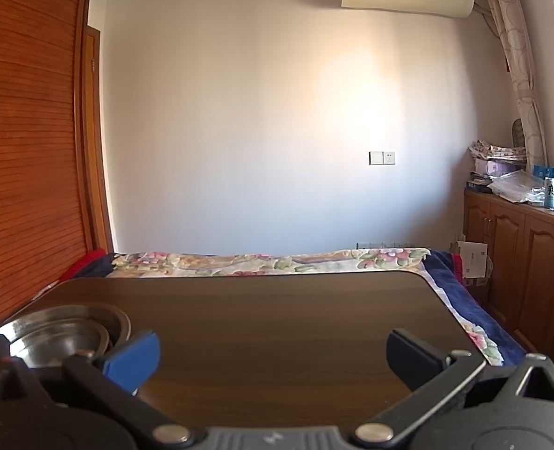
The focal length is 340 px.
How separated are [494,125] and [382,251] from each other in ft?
4.611

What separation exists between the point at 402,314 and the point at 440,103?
6.823 ft

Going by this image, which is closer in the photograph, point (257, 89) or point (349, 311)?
point (349, 311)

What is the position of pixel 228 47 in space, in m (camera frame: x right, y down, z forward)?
(-0.324, -1.217, 2.120)

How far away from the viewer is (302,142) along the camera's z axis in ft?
7.206

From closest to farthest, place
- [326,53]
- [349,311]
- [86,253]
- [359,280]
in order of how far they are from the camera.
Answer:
[349,311], [359,280], [86,253], [326,53]

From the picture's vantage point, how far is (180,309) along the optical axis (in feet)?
1.541

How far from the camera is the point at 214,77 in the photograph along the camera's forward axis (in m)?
2.170

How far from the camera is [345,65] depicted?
2068mm

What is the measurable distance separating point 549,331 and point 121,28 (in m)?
3.266

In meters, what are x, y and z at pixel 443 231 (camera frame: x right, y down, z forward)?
(1.140, 0.028, 2.174)

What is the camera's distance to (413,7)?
6.057ft

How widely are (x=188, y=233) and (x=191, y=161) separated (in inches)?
19.86

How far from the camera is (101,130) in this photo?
2.307 metres

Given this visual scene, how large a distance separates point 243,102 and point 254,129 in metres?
0.198

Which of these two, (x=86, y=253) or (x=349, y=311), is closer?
(x=349, y=311)

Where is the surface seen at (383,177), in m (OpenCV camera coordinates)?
(0.693, -0.316, 2.173)

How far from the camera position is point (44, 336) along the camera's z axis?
289 mm

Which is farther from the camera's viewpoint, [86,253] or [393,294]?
[86,253]

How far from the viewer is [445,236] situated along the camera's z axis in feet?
7.148

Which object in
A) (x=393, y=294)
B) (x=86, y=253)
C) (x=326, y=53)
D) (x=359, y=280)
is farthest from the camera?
(x=326, y=53)

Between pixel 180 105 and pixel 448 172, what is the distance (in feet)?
6.143

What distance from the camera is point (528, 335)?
1265mm
